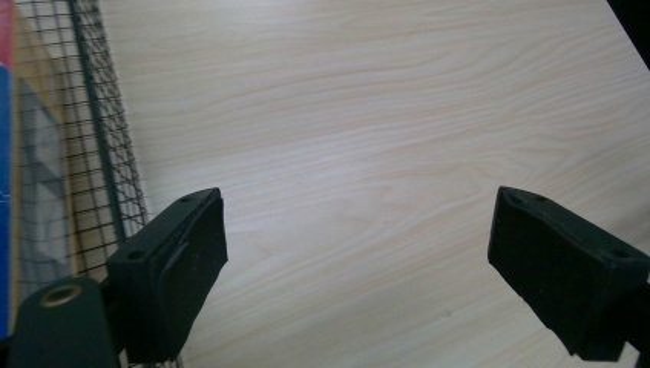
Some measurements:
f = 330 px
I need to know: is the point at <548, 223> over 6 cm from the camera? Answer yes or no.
yes
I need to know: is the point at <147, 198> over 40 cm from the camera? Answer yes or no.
no
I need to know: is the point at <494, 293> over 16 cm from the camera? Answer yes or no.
yes
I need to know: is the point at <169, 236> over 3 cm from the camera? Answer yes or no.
yes
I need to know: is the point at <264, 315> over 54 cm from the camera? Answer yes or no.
no
